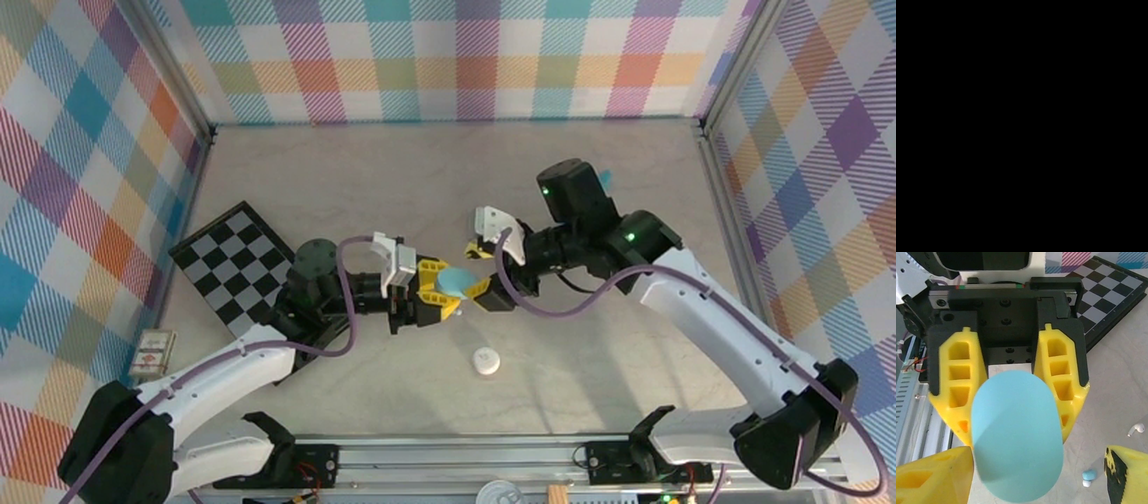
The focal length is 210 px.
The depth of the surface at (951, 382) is 4.3 in.
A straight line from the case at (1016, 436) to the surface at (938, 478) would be 1.3 in long.
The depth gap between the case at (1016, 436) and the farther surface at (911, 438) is 11.8 in.
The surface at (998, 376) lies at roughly 3.7 in from the camera.
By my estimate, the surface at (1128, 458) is 2.9 in from the camera.
